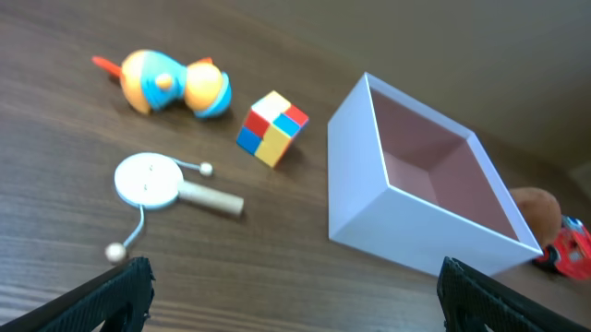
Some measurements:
farther-by the spot at (437,15) vs the spot at (279,314) = 33.4 centimeters
nearest pick (the spot at (200,287), the spot at (272,231)) = the spot at (200,287)
the spot at (387,31) z-depth = 58.3 centimeters
real distance the spot at (279,314) to the spot at (200,287) = 6.4 centimeters
the spot at (66,68) distance to camera = 28.3 centimeters
the spot at (99,163) z distance from camera = 24.0 centimeters
